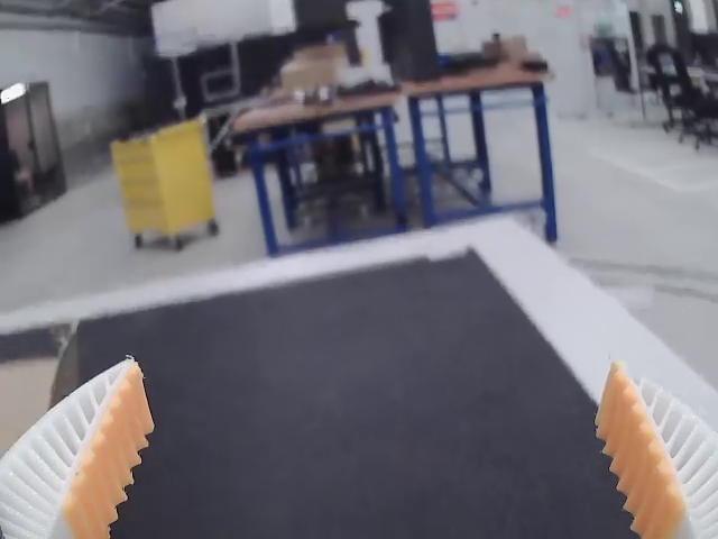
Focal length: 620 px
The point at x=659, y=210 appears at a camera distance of 3792 millimetres.
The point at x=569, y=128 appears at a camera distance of 6703 millimetres.
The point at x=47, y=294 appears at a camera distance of 3847 millimetres.
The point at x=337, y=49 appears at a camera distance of 3882 millimetres.
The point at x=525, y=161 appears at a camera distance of 5125 millimetres.
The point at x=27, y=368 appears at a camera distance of 430 millimetres.
